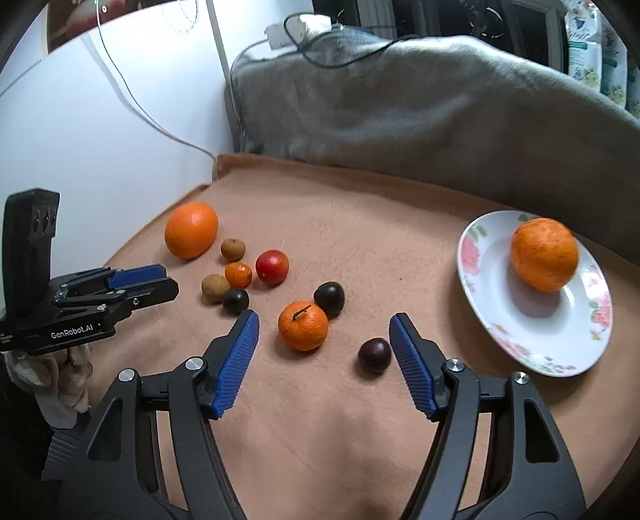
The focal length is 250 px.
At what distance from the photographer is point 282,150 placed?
385 mm

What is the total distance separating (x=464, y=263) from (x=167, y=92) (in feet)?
1.526

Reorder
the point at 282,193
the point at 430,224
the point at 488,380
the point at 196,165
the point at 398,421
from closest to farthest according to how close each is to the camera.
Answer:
the point at 488,380
the point at 398,421
the point at 430,224
the point at 282,193
the point at 196,165

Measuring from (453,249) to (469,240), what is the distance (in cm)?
3.0

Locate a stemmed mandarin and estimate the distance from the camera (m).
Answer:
[303,326], 0.161 m

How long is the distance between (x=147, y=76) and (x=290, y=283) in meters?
0.390

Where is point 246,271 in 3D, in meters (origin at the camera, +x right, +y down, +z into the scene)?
(-0.073, 0.018, 0.230)

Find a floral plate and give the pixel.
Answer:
(536, 344)

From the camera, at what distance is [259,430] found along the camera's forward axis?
0.131m

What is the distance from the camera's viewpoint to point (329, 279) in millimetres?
221

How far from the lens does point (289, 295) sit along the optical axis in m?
0.216

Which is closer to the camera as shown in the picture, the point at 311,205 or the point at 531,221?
the point at 531,221

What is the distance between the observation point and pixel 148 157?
11.92 inches

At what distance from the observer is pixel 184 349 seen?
0.184 m

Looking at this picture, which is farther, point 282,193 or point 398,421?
point 282,193

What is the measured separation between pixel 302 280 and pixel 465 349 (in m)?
0.152

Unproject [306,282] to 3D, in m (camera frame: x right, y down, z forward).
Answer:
(-0.014, 0.027, 0.223)

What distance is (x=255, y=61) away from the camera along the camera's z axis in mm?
322

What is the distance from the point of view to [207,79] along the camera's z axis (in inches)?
12.84
